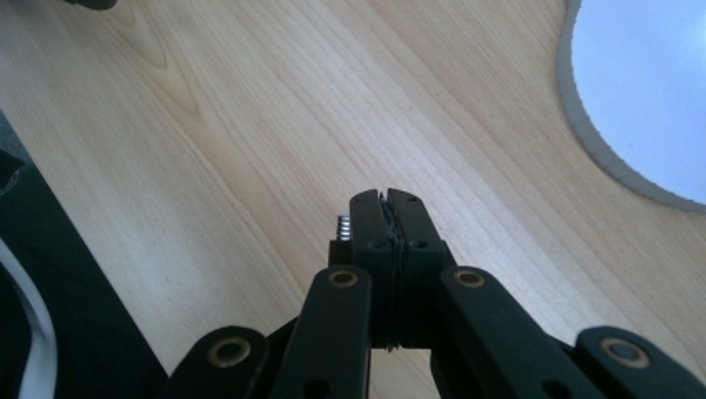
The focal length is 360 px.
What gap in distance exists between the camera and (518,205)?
209 mm

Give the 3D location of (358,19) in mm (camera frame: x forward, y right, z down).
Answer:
(230, 4, -115)

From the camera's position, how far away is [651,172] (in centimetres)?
19.6

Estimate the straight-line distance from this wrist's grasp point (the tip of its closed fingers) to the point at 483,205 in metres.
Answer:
0.119

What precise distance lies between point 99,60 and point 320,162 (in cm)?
16.1

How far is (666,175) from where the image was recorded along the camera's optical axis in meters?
0.196

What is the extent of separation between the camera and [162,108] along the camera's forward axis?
0.742 ft

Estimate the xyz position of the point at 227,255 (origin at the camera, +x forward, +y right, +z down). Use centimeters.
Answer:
(21.2, -7.3, 3.3)

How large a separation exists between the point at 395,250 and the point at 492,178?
0.484ft

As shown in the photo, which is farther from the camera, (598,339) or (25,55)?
(25,55)

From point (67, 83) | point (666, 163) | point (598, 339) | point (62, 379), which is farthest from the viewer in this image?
point (62, 379)

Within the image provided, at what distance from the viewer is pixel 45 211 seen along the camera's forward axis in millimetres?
301

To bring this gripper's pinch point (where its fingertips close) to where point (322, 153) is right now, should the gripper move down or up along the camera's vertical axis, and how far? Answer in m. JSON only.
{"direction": "up", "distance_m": 0.034}

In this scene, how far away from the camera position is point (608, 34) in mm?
210

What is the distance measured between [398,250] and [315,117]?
0.503 ft

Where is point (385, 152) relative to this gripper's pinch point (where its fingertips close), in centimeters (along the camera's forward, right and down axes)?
(10.4, 1.1, -3.5)

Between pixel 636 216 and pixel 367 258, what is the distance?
7.97 inches

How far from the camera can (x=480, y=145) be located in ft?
0.705

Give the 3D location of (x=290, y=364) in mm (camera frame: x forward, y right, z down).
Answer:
(50, -9, 23)

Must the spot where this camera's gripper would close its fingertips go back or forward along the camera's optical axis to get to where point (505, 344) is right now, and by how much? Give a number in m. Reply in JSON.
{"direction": "back", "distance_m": 0.059}

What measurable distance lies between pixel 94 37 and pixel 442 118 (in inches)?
9.11

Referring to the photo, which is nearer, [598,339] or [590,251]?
[598,339]

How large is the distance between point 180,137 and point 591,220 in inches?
9.82

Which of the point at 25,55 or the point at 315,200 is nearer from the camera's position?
the point at 315,200

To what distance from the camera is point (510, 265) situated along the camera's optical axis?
20.4 centimetres

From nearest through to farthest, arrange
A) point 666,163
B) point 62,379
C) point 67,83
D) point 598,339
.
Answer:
point 598,339 < point 666,163 < point 67,83 < point 62,379

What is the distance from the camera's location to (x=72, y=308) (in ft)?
0.943
